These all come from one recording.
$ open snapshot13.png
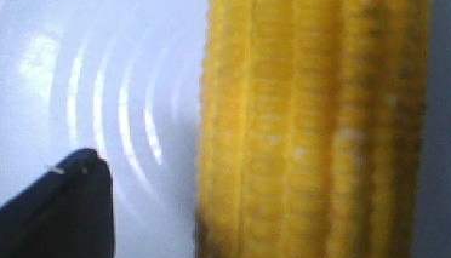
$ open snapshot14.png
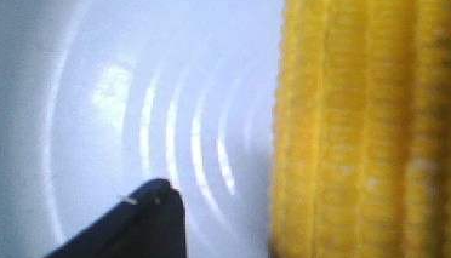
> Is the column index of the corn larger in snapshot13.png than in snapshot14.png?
no
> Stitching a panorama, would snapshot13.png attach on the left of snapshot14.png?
no
